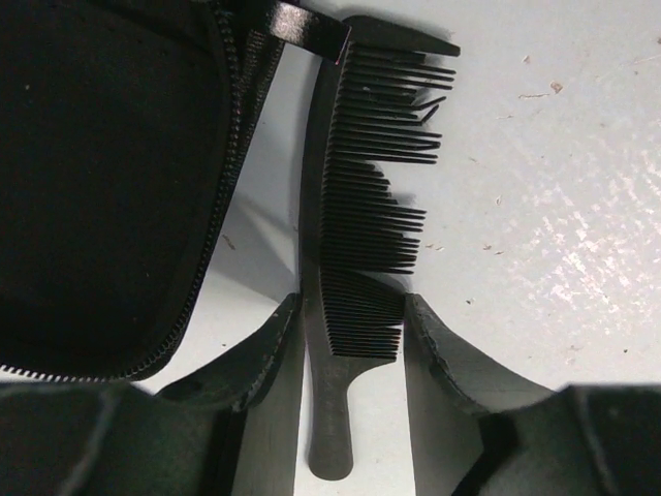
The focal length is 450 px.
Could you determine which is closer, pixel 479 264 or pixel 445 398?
pixel 445 398

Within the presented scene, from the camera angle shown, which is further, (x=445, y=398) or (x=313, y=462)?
(x=313, y=462)

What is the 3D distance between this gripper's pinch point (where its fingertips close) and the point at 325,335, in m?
0.019

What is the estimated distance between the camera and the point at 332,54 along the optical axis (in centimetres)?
10.1

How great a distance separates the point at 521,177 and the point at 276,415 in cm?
8.9

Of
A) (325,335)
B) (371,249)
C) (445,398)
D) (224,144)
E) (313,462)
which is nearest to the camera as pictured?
(445,398)

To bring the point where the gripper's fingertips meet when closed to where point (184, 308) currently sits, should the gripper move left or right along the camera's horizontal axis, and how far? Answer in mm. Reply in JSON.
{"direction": "left", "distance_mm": 47}

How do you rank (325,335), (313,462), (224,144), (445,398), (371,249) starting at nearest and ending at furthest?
(445,398) → (224,144) → (371,249) → (325,335) → (313,462)

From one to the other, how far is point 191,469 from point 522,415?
0.128 feet

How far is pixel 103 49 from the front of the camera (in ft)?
0.311

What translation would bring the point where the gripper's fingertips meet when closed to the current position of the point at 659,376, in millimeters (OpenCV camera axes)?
(124, 33, 20)

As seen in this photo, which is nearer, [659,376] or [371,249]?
[371,249]

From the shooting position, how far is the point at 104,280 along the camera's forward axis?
116mm

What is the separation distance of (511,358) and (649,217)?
7.0 centimetres

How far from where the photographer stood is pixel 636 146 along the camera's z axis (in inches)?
4.46

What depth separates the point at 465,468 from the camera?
0.206ft

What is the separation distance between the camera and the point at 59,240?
11.2cm

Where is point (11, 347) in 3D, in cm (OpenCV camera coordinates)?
(-8.0, 2.5, 11.7)

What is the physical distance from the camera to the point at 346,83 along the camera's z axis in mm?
107

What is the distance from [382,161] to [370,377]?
0.093 m

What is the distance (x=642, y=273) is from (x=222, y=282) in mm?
139

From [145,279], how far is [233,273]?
34 millimetres

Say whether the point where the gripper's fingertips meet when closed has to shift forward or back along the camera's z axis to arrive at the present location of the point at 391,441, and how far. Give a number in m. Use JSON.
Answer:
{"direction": "forward", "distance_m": 0.054}

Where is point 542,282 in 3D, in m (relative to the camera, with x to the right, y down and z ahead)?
(0.071, 0.012, 0.143)

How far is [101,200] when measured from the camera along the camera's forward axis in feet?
0.355

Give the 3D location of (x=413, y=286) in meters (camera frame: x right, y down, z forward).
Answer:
(0.028, 0.013, 0.146)

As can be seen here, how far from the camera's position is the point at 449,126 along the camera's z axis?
0.113 meters
